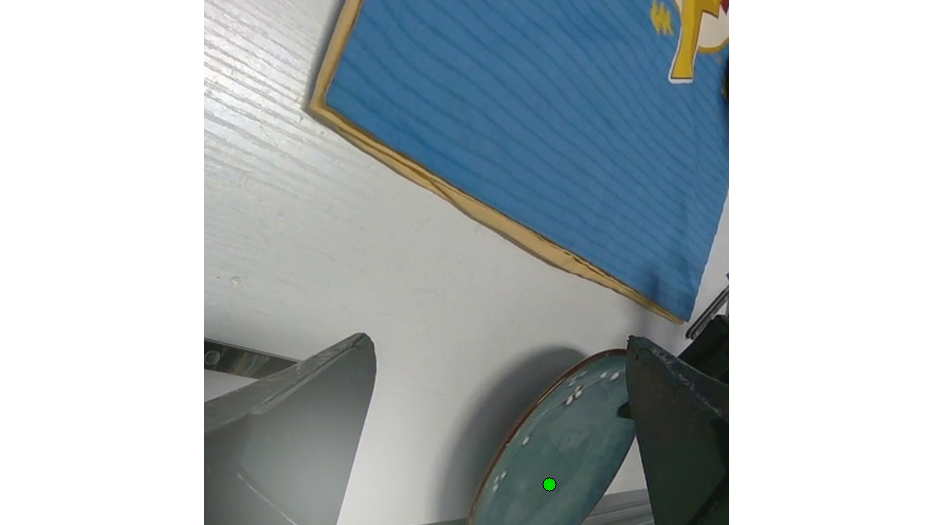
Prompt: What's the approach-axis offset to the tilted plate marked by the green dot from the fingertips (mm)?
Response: around 50 mm

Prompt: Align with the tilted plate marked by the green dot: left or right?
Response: right

